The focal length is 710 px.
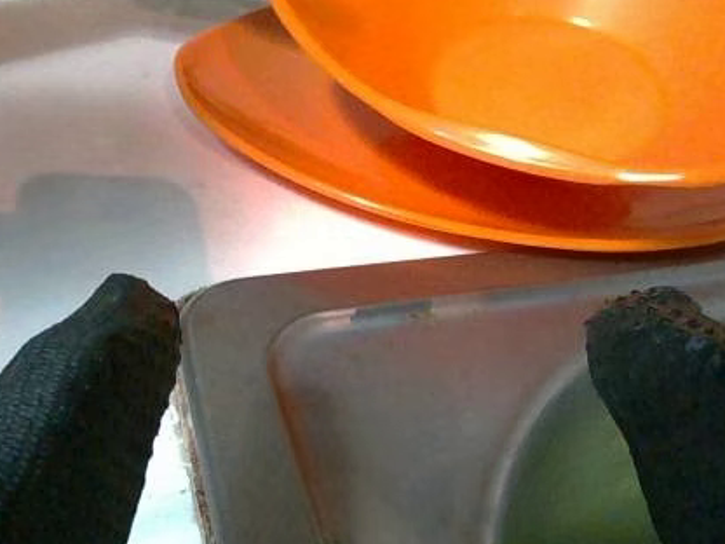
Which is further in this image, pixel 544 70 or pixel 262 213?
pixel 544 70

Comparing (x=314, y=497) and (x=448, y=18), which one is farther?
(x=448, y=18)

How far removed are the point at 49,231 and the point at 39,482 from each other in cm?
14.3

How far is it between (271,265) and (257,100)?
0.083 m

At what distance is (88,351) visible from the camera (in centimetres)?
7.5

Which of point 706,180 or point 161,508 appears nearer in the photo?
point 161,508

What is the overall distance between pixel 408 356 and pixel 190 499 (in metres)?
0.056

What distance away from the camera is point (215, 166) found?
8.66 inches

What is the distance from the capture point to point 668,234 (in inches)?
8.06

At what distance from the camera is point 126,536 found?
7.7cm

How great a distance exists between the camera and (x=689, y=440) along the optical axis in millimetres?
79

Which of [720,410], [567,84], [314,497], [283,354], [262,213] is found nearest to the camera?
[720,410]

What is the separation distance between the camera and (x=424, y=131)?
0.187 m

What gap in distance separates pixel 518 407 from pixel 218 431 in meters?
0.063

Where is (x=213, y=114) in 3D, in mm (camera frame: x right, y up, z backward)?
(-48, 51, -225)

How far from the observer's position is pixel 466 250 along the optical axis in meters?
0.198

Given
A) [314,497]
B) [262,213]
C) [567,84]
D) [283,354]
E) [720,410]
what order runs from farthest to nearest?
[567,84] → [262,213] → [283,354] → [314,497] → [720,410]

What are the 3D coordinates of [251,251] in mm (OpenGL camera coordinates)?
(-30, 6, -189)

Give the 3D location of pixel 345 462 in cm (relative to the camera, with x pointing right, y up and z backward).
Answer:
(-0.3, -3.6, -13.2)

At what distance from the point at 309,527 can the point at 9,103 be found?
196 millimetres

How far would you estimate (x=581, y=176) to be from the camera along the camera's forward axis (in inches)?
6.87

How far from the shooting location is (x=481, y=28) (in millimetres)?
283
